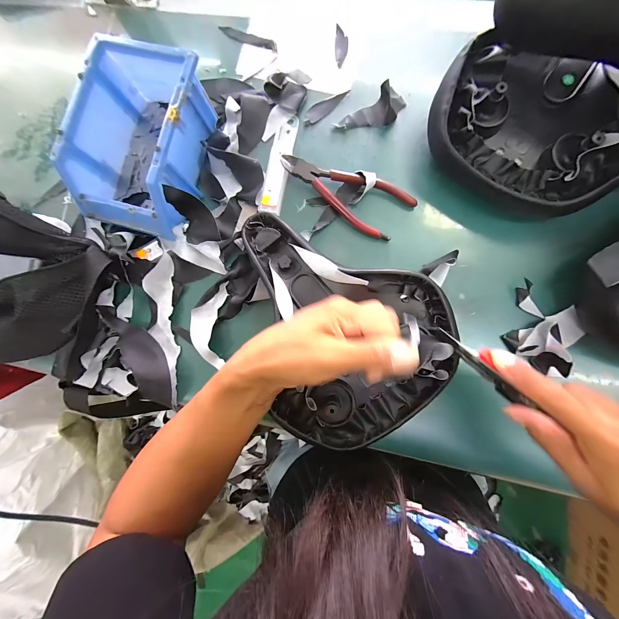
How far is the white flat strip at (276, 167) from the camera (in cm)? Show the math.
Edges: (292, 117), (271, 213)
Physical size across the line of sight: about 11.7 cm
Size in the image = sqrt((292 - 271)^2 + (213 - 117)^2) = 98 px
Focal length: about 260 px
Distance = focal length * physical size / size in the image = 260 * 11.7 / 98 = 31.0 cm
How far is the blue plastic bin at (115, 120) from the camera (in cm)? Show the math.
Edges: (158, 45), (112, 224)
Physical size across the line of sight: about 20.8 cm
Size in the image = sqrt((158 - 112)^2 + (224 - 45)^2) = 185 px
Distance = focal length * physical size / size in the image = 260 * 20.8 / 185 = 29.2 cm
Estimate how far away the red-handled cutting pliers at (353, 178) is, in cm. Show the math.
Edges: (281, 155), (416, 205)
Physical size across the line of sight: about 16.5 cm
Size in the image = sqrt((416 - 281)^2 + (205 - 155)^2) = 144 px
Distance = focal length * physical size / size in the image = 260 * 16.5 / 144 = 29.8 cm
